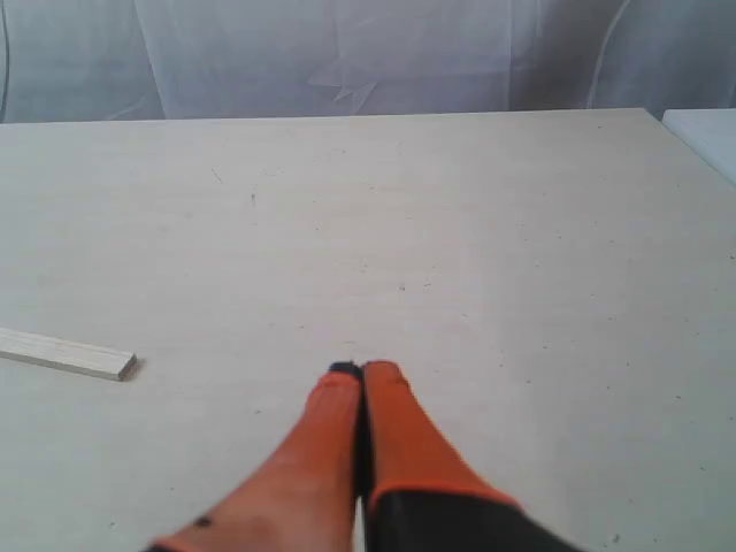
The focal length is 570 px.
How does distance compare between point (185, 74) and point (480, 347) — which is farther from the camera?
point (185, 74)

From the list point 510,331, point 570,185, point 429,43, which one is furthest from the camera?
point 429,43

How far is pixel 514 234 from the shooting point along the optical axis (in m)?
0.469

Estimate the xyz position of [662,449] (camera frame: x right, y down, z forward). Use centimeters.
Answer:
(15.7, 10.4, 30.4)

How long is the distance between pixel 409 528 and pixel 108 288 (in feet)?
1.330

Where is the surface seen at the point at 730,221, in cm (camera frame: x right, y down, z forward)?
(30.5, -2.7, 47.9)

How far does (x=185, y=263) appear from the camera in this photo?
1.450ft

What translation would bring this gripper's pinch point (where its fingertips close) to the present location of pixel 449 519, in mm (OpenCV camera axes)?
(10, -2, -55)

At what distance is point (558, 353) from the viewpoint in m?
0.360

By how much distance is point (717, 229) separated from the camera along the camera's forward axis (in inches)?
18.50

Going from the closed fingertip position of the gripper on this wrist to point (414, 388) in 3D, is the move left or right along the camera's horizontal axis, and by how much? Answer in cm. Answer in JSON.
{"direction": "right", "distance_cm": 2.9}

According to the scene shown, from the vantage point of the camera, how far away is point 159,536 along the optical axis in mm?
270

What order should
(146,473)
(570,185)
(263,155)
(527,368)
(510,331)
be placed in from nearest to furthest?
(146,473), (527,368), (510,331), (570,185), (263,155)

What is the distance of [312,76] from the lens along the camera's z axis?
2.488 ft

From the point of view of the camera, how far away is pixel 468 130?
635mm

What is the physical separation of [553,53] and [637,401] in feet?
1.790

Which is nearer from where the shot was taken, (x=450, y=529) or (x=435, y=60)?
(x=450, y=529)

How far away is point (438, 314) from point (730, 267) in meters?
0.228

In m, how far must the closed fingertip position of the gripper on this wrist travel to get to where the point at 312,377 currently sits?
0.233

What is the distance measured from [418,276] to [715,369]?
0.197 meters

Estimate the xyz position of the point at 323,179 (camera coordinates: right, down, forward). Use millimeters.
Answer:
(-42, -71, 547)

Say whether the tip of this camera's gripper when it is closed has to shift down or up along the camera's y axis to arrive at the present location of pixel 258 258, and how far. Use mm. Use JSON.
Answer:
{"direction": "up", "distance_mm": 28}

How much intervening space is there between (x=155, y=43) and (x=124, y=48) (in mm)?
43

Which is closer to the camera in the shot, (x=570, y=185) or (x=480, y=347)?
(x=480, y=347)

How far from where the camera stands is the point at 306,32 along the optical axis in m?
0.725

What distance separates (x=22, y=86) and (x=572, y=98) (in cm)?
74.3

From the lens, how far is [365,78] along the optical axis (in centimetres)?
76.0
